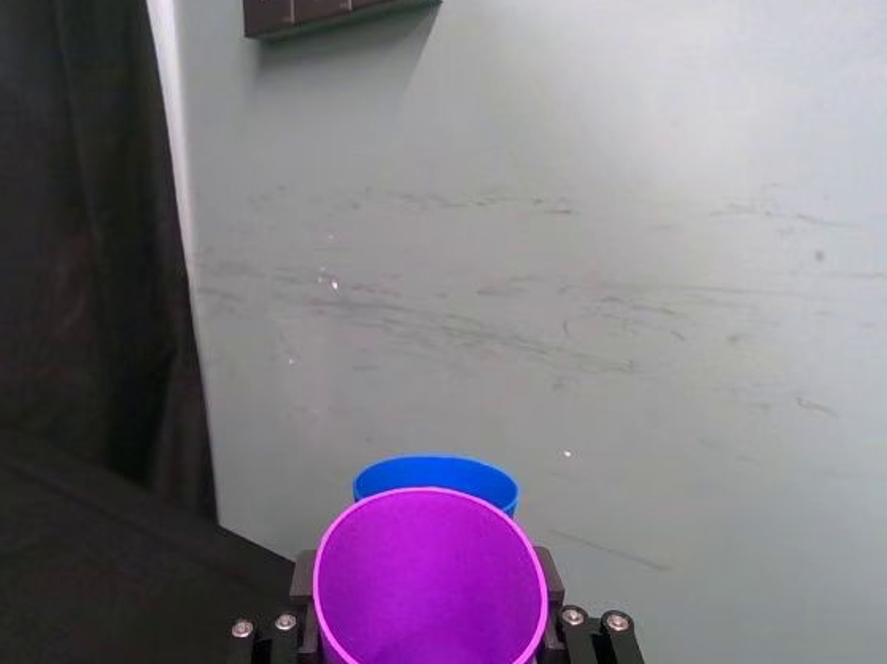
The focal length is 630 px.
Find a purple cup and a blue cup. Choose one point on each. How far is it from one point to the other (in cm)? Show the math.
Purple cup: pixel (429, 582), depth: about 16.9 cm
Blue cup: pixel (422, 470), depth: about 27.5 cm
Difference across the image: about 1.5 cm
Depth difference = 27.5 - 16.9 = 10.6 cm
Distance = sqrt(difference across the image^2 + depth difference^2) = sqrt(1.5^2 + 10.6^2) = 10.7 cm
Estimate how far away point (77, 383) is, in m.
0.869
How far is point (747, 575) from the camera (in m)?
0.549
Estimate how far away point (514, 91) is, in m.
0.596
